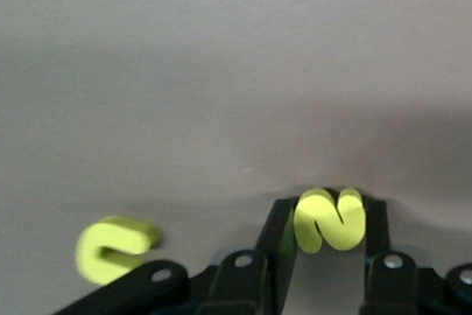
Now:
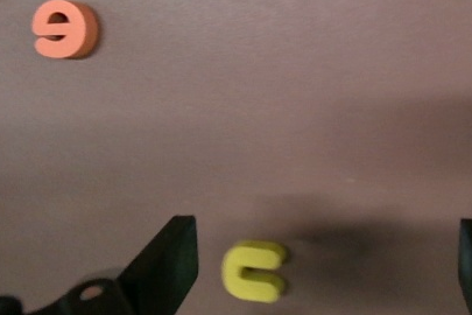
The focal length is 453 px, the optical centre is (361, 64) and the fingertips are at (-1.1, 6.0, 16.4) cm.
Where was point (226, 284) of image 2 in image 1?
[78, 262]
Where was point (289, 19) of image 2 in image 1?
out of view
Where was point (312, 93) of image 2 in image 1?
[224, 63]
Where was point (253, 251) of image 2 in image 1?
[119, 230]
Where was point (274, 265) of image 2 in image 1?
[140, 249]
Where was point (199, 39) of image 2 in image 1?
out of view
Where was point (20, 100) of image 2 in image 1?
out of view
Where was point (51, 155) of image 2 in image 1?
out of view
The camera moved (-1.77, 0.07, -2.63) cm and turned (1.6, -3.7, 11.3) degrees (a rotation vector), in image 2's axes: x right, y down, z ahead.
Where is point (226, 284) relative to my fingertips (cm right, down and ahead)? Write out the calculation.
Match in image 1: (78, 262)
Lens distortion: small
Without the rotation = (78, 262) rotated by (-1.6, 3.7, -11.3) degrees = (157, 318)
Parallax in x = 157 - 226 = -69 px
Pixels from centre = 157 - 361 = -204 px
Depth = (focal length · move right - pixels from centre · move ahead) / parallax = (453 · (-1.77) - (-204) · (-2.63)) / (-69) = (-801.81 - 536.52) / (-69) = -1338.33 / (-69) = 19.4 cm
Right of the camera = (x - centre x) · depth / focal length = (226 - 361) · 19.4 / 453 = -5.8 cm
Down from the camera = (y - centre y) · depth / focal length = (284 - 64) · 19.4 / 453 = 9.4 cm
Offset = (right, down, depth) - fingertips = (-5.8, 9.4, 19.4) - (-1.1, 6.0, 16.4) = (-4.7, 3.4, 3.0) cm
Would the fingertips close on that exact spot? no
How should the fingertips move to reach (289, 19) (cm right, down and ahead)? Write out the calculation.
Match in image 1: out of view, so can't triangulate
Estimated depth ≈ 19.2 cm
Right of the camera = (x - centre x) · depth / focal length = (289 - 361) · 19.2 / 453 = -3.1 cm
Down from the camera = (y - centre y) · depth / focal length = (19 - 64) · 19.2 / 453 = -1.9 cm
Offset = (right, down, depth) - fingertips = (-3.1, -1.9, 19.2) - (-1.1, 6.0, 16.4) = (-2.0, -7.9, 2.8) cm
Would the fingertips close on that exact spot? no
